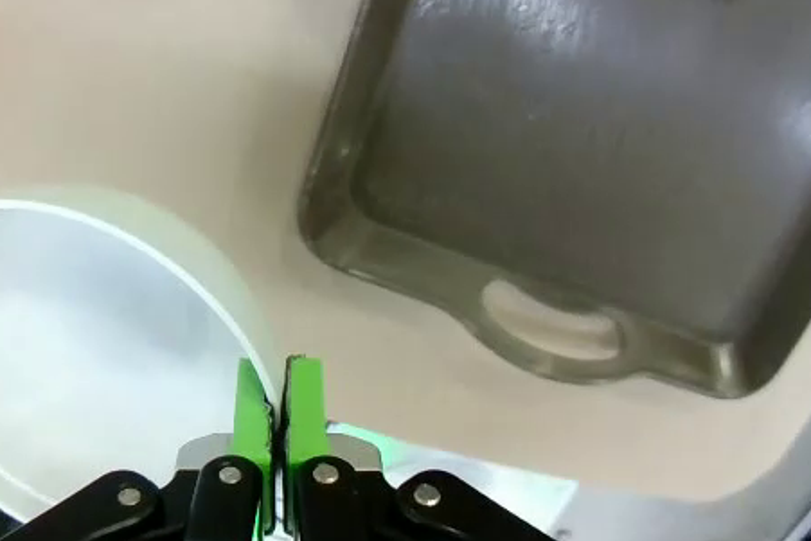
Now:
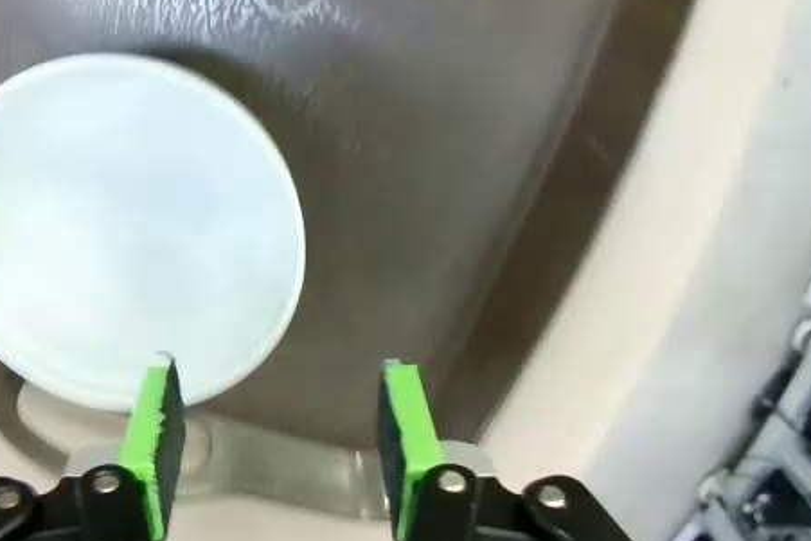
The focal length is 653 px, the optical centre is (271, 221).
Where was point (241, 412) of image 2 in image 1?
[641, 305]
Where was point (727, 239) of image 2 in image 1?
out of view
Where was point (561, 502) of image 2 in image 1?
on the gripper
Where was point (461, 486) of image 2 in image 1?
on the gripper
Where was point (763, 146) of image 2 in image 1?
out of view
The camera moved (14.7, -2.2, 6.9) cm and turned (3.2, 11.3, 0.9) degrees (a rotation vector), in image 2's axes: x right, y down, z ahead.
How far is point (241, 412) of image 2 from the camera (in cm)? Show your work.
Match in image 1: (641, 305)
Lens distortion: too large to triangulate
Depth by eye ~ 27.1 cm
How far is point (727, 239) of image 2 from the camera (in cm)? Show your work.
Match in image 1: out of view, so can't triangulate
Depth by eye ~ 122.8 cm
